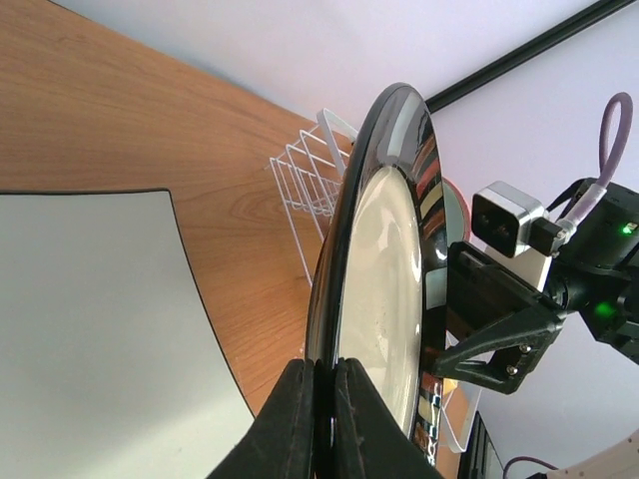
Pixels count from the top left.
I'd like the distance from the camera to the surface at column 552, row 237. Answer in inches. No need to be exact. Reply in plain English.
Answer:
The z-distance from the camera to the surface at column 552, row 237 is 10 in.
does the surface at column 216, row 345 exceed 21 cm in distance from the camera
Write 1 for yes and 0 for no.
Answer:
1
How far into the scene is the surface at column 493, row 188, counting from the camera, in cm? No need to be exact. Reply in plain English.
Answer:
Measured from the camera, the surface at column 493, row 188 is 28 cm away.
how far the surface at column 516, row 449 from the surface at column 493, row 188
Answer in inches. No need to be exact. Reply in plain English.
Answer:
The vector from the surface at column 516, row 449 to the surface at column 493, row 188 has a length of 35 in.
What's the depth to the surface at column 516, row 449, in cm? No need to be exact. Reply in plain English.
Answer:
The estimated depth of the surface at column 516, row 449 from the camera is 91 cm.
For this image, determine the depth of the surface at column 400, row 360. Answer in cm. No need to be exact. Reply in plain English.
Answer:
In this image, the depth of the surface at column 400, row 360 is roughly 22 cm.
